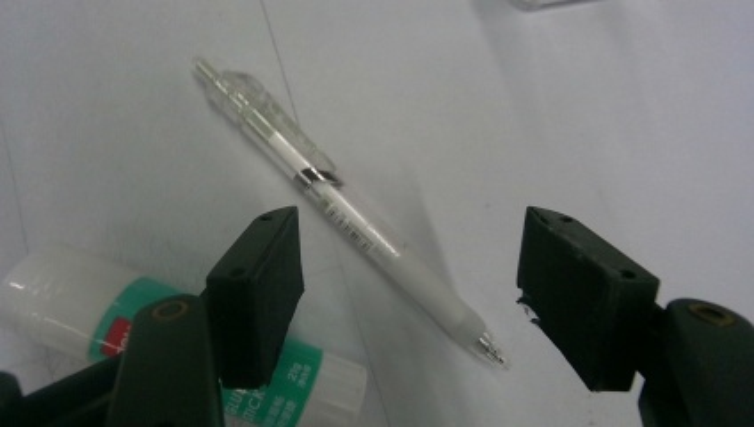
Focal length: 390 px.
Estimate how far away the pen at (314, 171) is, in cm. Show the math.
Physical span ≈ 15.1 cm
Edge pixels: (202, 59), (507, 364)
Span in the image = sqrt((507 - 202)^2 + (364 - 59)^2) = 431 px
Distance = focal length * physical span / span in the image = 390 * 15.1 / 431 = 13.7 cm
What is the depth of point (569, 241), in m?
0.080
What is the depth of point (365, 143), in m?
0.143
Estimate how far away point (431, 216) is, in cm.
14.3
